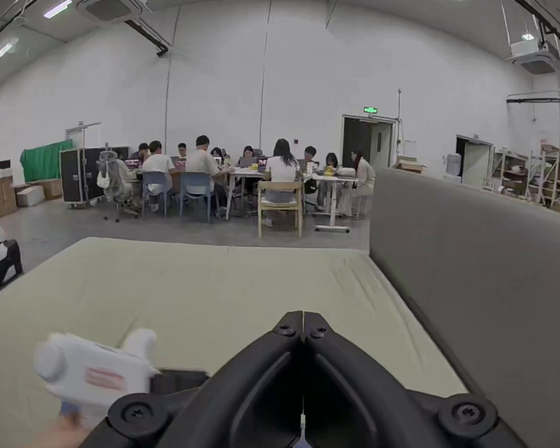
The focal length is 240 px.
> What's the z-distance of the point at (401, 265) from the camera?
Roughly 0.9 meters.
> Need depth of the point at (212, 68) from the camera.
About 5.2 meters.
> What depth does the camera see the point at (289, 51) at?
The depth is 5.0 meters.
